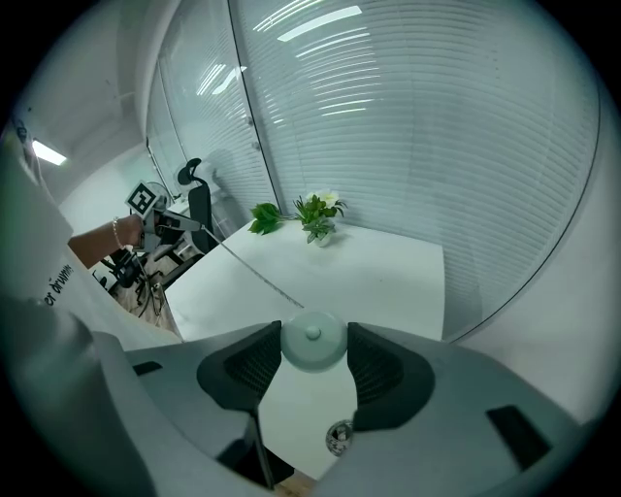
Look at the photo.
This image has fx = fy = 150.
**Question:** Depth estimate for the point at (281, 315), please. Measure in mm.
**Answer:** ~320 mm

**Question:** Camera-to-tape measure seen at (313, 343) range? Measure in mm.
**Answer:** ~93 mm

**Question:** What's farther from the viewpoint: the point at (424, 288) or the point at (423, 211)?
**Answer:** the point at (423, 211)

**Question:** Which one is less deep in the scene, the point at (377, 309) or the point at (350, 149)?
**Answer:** the point at (377, 309)

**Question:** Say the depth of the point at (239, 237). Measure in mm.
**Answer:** ~631 mm

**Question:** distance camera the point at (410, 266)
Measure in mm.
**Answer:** ~345 mm

